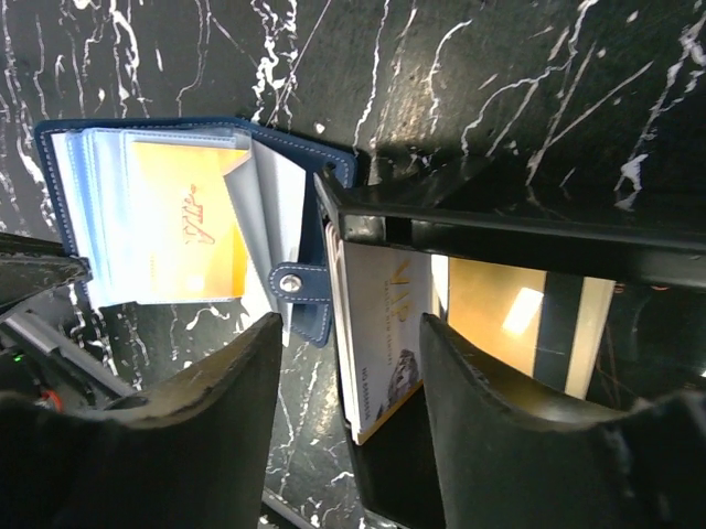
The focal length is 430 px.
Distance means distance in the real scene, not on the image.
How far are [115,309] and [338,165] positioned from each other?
0.859 feet

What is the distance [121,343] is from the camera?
1.203ft

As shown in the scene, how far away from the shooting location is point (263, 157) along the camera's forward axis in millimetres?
189

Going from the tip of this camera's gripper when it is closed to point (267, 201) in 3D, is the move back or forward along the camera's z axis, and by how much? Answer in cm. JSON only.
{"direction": "forward", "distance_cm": 4.1}

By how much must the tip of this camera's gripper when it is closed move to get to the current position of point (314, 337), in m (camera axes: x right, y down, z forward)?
(-0.021, 0.017, 0.083)

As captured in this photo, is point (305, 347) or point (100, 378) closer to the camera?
point (305, 347)

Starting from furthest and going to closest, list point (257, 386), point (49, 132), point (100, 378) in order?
1. point (100, 378)
2. point (49, 132)
3. point (257, 386)

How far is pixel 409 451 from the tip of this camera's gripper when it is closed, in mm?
66

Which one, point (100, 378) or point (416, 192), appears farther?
point (100, 378)

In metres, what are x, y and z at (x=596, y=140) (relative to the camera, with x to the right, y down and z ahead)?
(0.080, -0.043, 0.144)

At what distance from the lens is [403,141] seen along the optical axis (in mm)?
177

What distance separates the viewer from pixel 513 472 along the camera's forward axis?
6.4cm

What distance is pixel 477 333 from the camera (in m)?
0.190

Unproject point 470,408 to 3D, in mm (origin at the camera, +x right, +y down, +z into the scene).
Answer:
(23, 28, 87)

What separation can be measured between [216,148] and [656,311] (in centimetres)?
19.0

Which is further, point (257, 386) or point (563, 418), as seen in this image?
point (257, 386)

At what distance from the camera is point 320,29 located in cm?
17.5

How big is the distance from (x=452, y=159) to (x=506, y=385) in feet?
0.352

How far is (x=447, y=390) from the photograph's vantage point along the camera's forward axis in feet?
0.354

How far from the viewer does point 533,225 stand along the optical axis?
0.294 ft

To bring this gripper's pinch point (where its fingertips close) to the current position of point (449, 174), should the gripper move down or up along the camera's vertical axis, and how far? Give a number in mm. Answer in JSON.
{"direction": "up", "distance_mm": 53}

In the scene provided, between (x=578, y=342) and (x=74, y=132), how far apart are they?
22.2cm

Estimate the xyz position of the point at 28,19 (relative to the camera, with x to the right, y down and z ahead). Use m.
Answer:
(-0.201, -0.152, 0.261)

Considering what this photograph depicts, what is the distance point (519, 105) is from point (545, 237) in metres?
0.083

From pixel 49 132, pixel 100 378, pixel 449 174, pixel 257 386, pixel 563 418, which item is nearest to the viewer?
pixel 563 418

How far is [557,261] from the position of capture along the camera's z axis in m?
0.089

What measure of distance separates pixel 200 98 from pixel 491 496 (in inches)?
8.61
